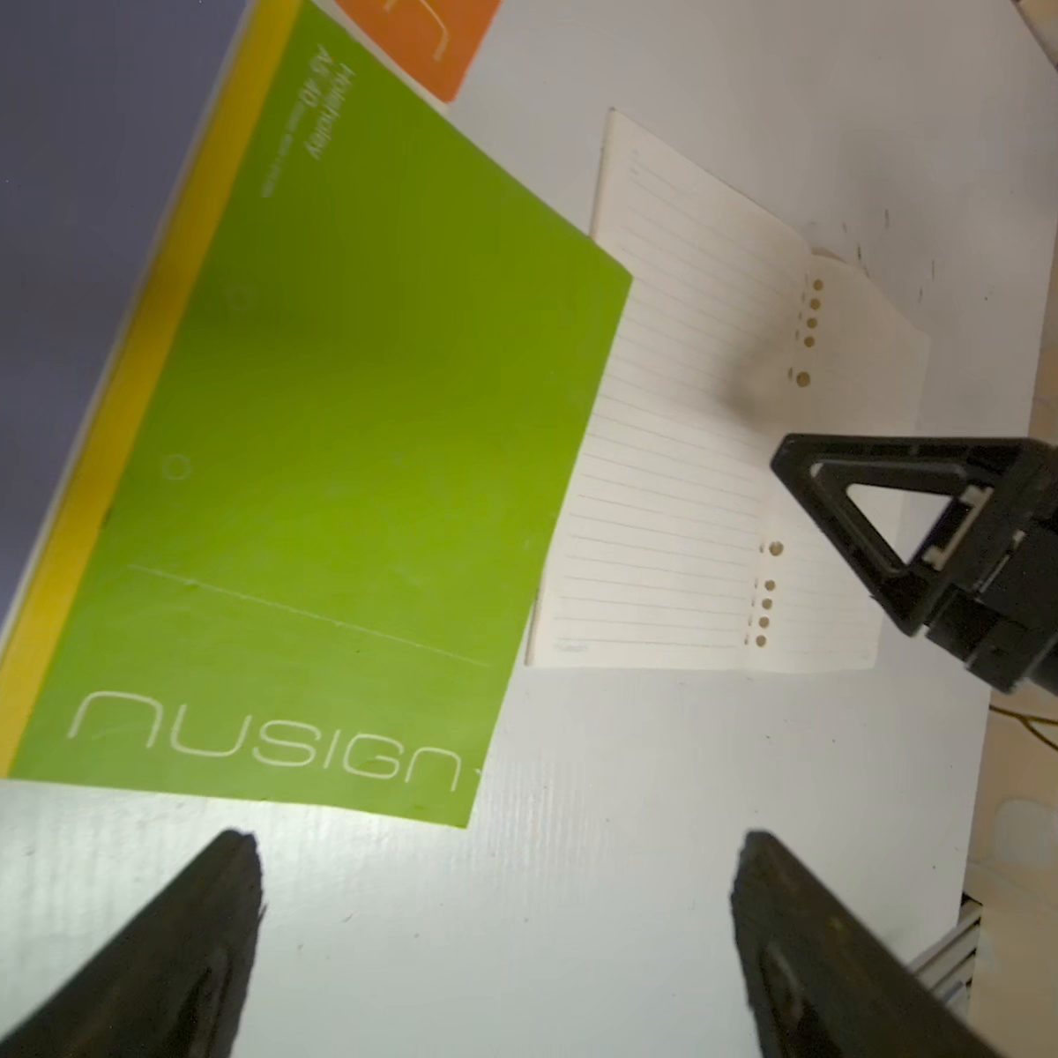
Q1. Towing the orange notebook at column 427, row 34 and the lined page at column 674, row 487 away from the lens together, is the orange notebook at column 427, row 34 the trailing one?
A. no B. yes
A1. B. yes

Q2. If the orange notebook at column 427, row 34 tows the lined page at column 674, row 487 behind it, which way is the pair heading in the image, right or left?
A. left B. right
A2. A. left

Q3. If detections are sorted by top-left-origin y in descending order, which comes first, the orange notebook at column 427, row 34 or the lined page at column 674, row 487?
A. the orange notebook B. the lined page
A3. B. the lined page

Q4. After a horizontal flip of the picture, which one should I tell a viewer is the rightmost, the orange notebook at column 427, row 34 or the lined page at column 674, row 487?
A. the orange notebook B. the lined page
A4. A. the orange notebook

Q5. Should the camera swing left or right to carry the green cover at column 292, row 637 away from the centre of the view?
A. left B. right
A5. B. right

